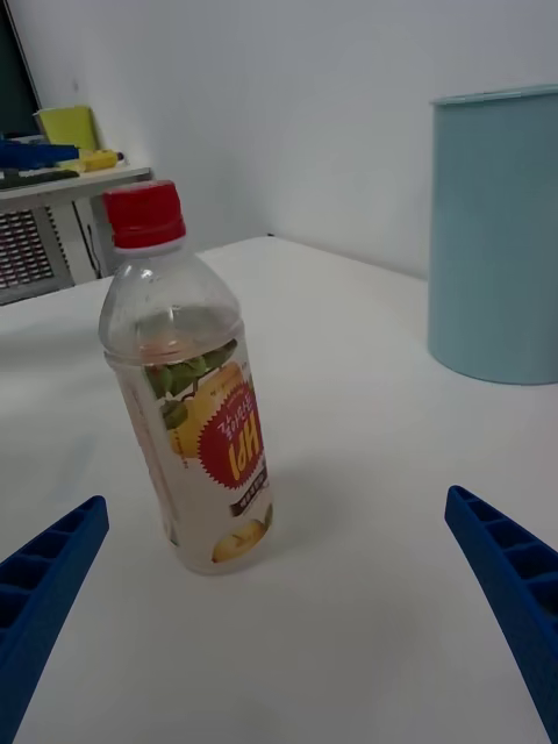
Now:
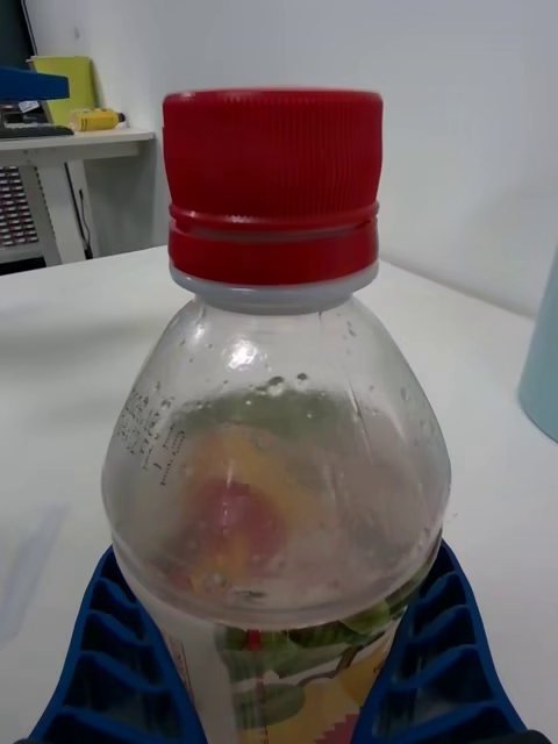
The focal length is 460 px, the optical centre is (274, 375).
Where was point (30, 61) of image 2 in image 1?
[36, 114]
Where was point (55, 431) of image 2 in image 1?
[81, 398]
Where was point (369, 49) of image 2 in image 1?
[312, 86]
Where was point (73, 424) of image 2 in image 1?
[94, 392]
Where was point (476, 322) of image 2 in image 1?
[410, 297]
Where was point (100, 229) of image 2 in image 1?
[109, 259]
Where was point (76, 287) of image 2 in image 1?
[90, 302]
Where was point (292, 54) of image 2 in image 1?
[255, 93]
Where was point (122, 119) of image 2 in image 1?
[121, 157]
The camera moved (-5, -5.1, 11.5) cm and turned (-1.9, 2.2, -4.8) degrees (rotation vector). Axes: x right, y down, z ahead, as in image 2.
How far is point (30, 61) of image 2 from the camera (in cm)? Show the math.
Same point in image 1: (36, 114)
Lens distortion: too large to triangulate
Estimated depth ≈ 166.3 cm
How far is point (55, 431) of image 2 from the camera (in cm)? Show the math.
Same point in image 1: (81, 398)
Lens distortion: small
Corrected for the turn = (81, 398) rotated by (1.9, -2.2, 4.8) degrees = (59, 366)
Shift in y = 366 − 431 = -65 px
Pixels from centre = 366 − 375 = -9 px
Depth = (focal length × move down − pixels from centre × move ahead) ÷ shift = (460 × (-5.1) − (-9) × 11.5) ÷ (-65) = (-2346 − (-103.5)) ÷ (-65) = -2242.5 ÷ (-65) = 34.5 cm
